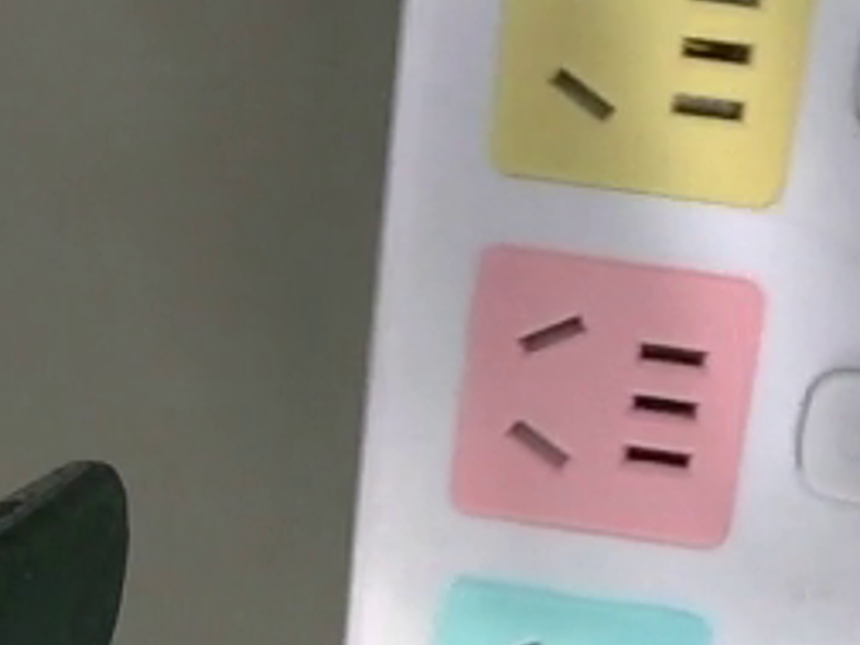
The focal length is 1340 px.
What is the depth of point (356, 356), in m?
0.191
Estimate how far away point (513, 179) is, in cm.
14.7
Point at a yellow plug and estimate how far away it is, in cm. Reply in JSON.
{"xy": [663, 5], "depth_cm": 14.2}
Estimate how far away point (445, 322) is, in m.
0.152
